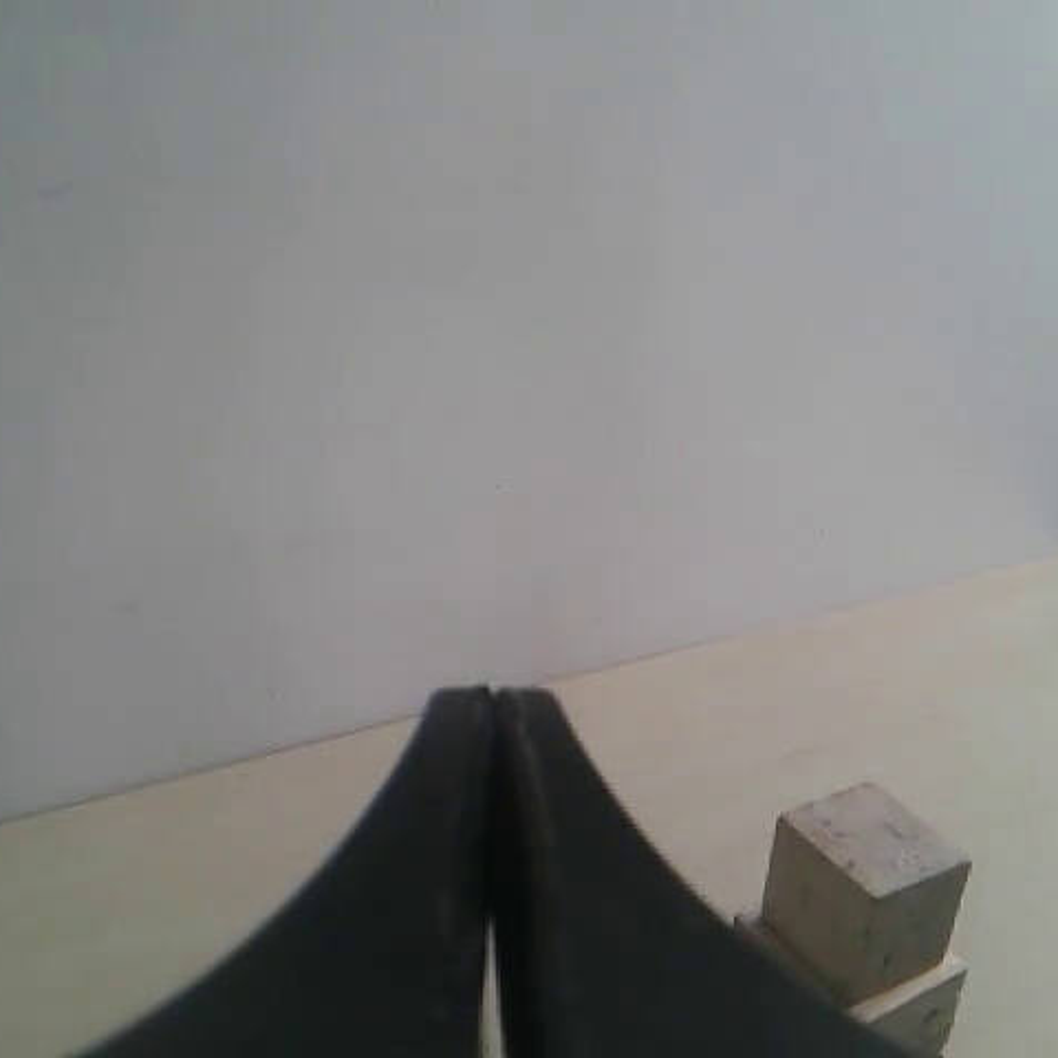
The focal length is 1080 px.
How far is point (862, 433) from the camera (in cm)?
83.2
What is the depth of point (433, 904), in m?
0.07
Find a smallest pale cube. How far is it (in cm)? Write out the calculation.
Location: (865, 882)
Endpoints: (789, 811), (936, 964)
Span in pixels = sqrt((936 - 789)^2 + (964 - 811)^2) = 212 px
Actual span ≈ 6.4 cm
Distance from the camera = focal length * actual span / span in pixels = 1080 * 6.4 / 212 = 32.6 cm
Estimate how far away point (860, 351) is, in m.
0.79
